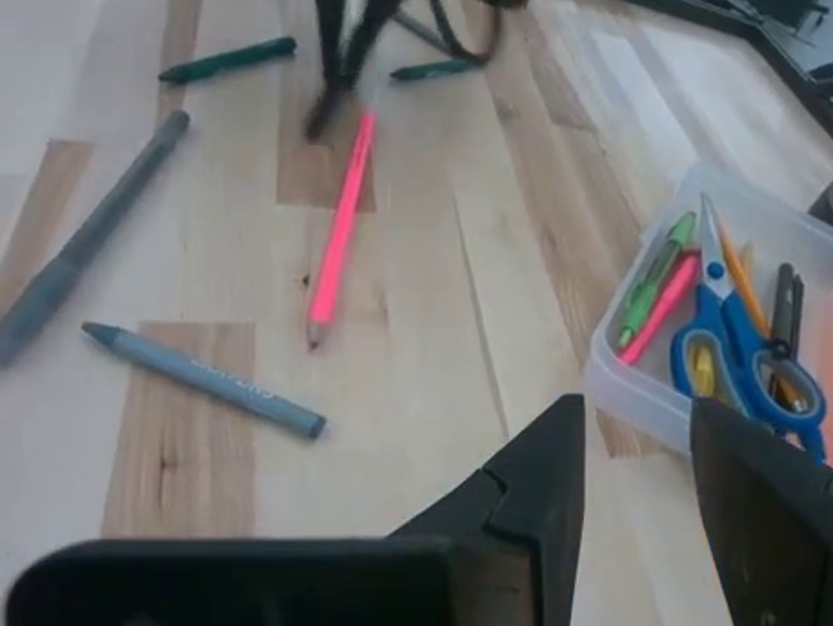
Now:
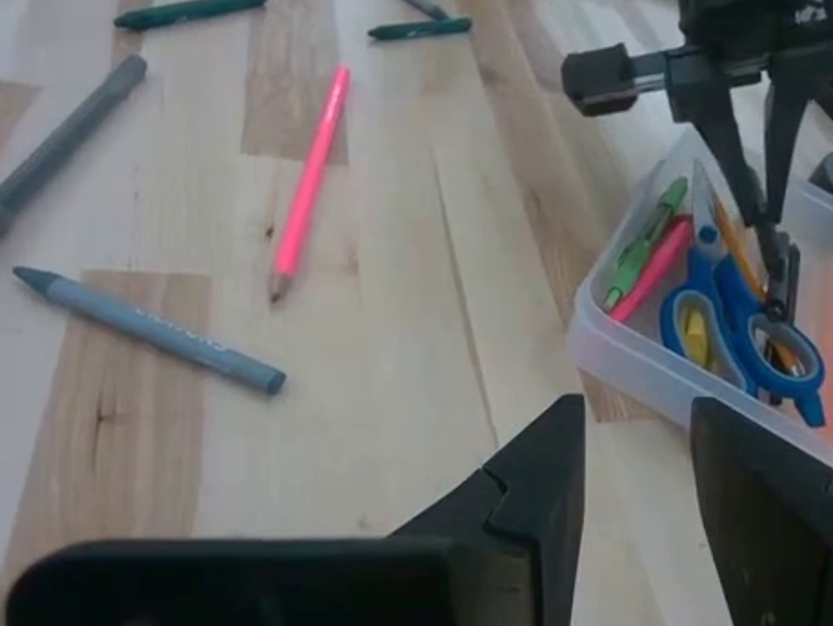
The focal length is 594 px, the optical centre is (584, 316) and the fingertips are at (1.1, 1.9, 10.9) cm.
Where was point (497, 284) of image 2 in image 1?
[516, 327]
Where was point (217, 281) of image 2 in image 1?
[260, 329]
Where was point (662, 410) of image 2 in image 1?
[672, 445]
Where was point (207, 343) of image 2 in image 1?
[256, 391]
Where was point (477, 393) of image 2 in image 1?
[500, 434]
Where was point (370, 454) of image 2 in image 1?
[403, 493]
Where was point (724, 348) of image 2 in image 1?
[731, 385]
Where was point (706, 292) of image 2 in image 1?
[713, 329]
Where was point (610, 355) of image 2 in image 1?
[624, 396]
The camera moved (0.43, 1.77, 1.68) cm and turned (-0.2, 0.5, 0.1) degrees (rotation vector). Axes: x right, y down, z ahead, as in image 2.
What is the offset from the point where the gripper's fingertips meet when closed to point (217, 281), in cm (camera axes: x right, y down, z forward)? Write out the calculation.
Match in image 1: (260, 329)
Lens distortion: small
Without the rotation = (260, 329) rotated by (0.2, -0.5, -0.1) degrees = (253, 328)
Shift in y = 328 - 281 = 47 px
Pixels from centre = 328 - 316 = 12 px
Depth = (focal length × move down - pixels from centre × move ahead) / shift = (594 × 1.77 - 12 × 1.68) / 47 = (1051.38 - 20.16) / 47 = 1031.22 / 47 = 21.9 cm
Right of the camera ≈ -13.7 cm
Down from the camera ≈ -1.3 cm
From the fingertips = (right, down, depth) - fingertips = (-13.7, -1.3, 21.9) - (1.1, 1.9, 10.9) = (-14.8, -3.2, 11.0) cm
Would closing now pinch that exact spot? no
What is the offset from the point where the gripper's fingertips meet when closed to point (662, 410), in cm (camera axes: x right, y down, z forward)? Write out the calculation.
Match in image 1: (672, 445)
Lens distortion: small
Without the rotation = (672, 445) rotated by (0.2, -0.5, -0.1) degrees = (667, 443)
Shift in y = 443 - 410 = 33 px
Pixels from centre = 443 - 316 = 127 px
Depth = (focal length × move down - pixels from centre × move ahead) / shift = (594 × 1.77 - 127 × 1.68) / 33 = (1051.38 - 213.36) / 33 = 838.02 / 33 = 25.4 cm
Right of the camera = (x - centre x) × depth / focal length = (662 - 584) × 25.4 / 594 = 3.3 cm
Down from the camera = (y - centre y) × depth / focal length = (410 - 316) × 25.4 / 594 = 4.0 cm
From the fingertips = (right, down, depth) - fingertips = (3.3, 4.0, 25.4) - (1.1, 1.9, 10.9) = (2.2, 2.1, 14.5) cm
Would closing now pinch that exact spot? no
